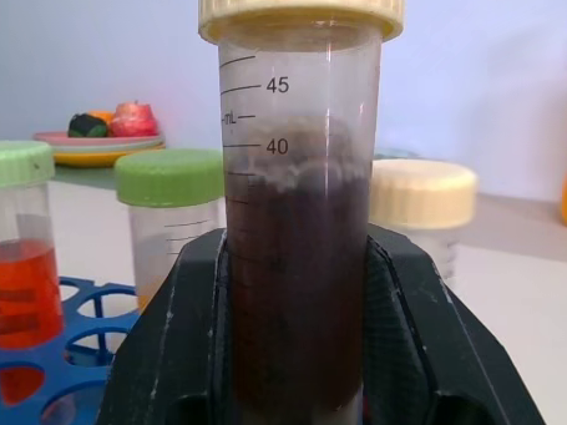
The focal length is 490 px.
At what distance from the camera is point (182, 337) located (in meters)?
0.063

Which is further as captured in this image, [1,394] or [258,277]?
[1,394]

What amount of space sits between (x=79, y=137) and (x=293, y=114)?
719 millimetres

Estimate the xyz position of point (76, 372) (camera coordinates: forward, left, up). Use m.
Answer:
(0.165, 0.071, -0.055)

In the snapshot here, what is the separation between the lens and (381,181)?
5.33 inches

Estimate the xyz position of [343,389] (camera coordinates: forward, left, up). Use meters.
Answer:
(0.085, -0.010, -0.030)

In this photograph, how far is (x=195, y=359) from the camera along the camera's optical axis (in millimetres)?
61

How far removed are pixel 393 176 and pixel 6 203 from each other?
0.128 m

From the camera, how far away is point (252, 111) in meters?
0.076

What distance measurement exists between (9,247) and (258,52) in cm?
13.8

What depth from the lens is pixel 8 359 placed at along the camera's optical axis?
0.170m

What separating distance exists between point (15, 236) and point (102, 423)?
0.449ft

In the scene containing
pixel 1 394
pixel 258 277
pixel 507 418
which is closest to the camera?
pixel 507 418

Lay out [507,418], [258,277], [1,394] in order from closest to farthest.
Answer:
[507,418], [258,277], [1,394]

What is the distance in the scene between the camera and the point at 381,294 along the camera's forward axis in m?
0.078

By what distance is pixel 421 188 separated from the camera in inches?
5.14

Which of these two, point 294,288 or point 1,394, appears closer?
point 294,288

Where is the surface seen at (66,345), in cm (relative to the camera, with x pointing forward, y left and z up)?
(18.0, 8.2, -5.0)

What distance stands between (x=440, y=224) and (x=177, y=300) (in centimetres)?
8.3

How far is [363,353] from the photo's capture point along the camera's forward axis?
0.287 feet

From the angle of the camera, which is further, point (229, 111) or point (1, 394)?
point (1, 394)

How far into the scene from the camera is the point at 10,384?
161mm
